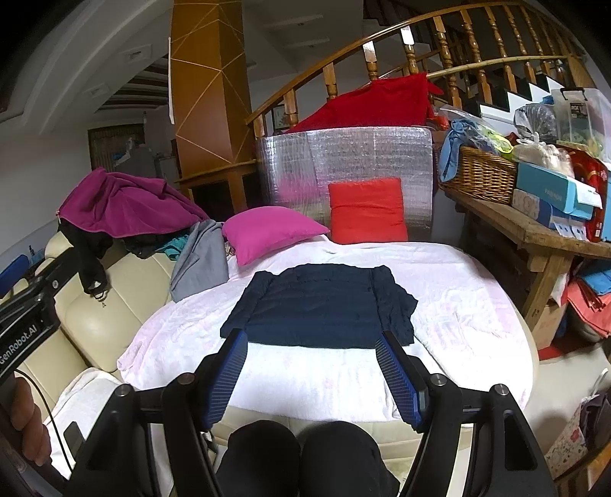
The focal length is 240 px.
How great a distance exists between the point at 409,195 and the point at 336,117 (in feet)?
1.917

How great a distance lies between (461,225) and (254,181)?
1.266m

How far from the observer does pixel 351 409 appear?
393mm

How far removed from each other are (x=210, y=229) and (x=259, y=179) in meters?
0.502

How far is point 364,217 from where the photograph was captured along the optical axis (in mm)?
1129

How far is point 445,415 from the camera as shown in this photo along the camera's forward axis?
0.193ft

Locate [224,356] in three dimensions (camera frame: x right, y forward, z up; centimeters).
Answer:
(-3.8, 9.6, -4.0)

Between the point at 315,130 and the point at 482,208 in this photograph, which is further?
the point at 315,130

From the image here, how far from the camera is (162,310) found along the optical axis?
29.35 inches

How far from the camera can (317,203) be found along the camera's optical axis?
1326 mm

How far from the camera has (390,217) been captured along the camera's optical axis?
43.60 inches

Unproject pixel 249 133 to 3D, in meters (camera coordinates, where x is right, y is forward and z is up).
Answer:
(-0.361, 1.228, 0.816)

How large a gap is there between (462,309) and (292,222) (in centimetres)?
69.5

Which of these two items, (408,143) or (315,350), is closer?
(315,350)

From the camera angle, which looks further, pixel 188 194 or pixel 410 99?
pixel 188 194

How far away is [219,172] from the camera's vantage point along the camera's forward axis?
3.637 ft

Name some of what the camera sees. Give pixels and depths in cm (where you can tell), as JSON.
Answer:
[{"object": "cream sofa", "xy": [95, 317]}, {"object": "white bedspread", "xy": [458, 306], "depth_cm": 56.9}]

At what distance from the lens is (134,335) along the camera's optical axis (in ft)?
2.020
